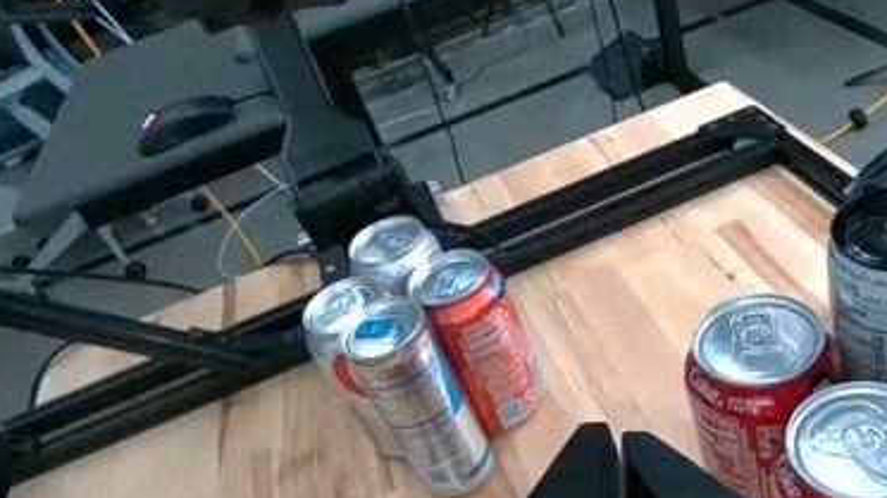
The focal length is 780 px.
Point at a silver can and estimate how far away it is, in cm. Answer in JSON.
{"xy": [399, 368], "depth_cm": 44.1}
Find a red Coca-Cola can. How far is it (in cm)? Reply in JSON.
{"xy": [761, 358], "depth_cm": 31.2}
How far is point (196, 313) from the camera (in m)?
0.772
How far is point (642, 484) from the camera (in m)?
0.085
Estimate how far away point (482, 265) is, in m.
0.490
